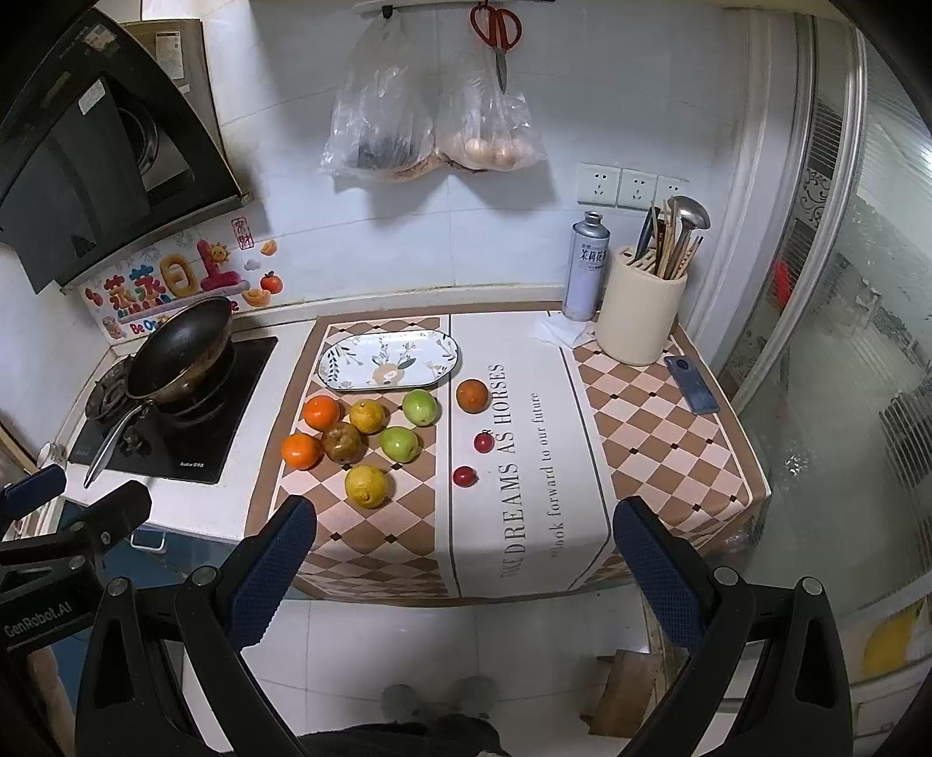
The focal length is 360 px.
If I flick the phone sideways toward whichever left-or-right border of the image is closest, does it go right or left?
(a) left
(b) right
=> (b)
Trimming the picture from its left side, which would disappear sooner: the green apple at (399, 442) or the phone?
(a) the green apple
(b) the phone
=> (a)
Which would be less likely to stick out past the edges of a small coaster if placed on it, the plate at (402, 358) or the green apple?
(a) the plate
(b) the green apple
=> (b)
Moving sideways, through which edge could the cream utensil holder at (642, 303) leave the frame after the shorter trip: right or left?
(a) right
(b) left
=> (a)
